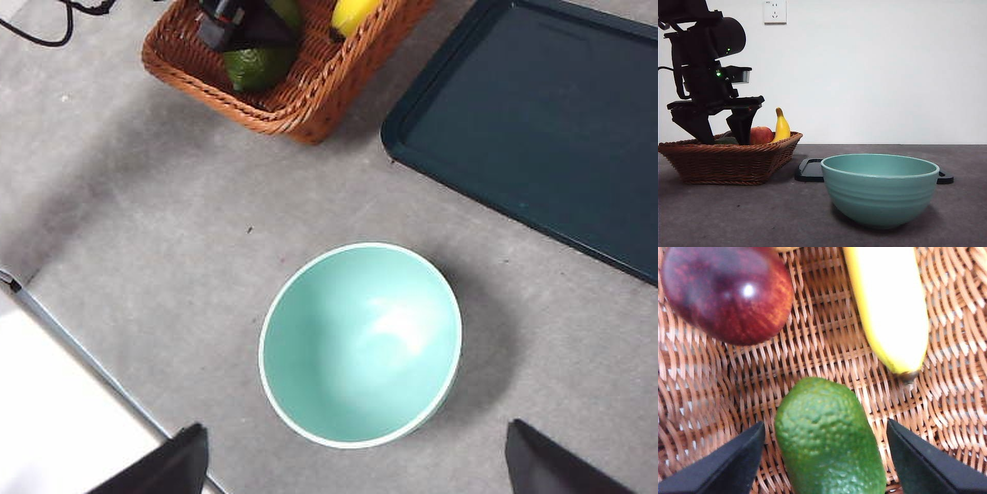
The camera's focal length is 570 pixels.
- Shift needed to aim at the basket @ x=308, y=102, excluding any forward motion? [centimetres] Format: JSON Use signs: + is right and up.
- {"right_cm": -3.2, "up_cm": 5.9}
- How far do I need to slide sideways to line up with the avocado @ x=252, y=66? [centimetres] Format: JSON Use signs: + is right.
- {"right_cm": -8.1}
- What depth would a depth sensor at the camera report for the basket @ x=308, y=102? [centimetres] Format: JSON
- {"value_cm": 38.7}
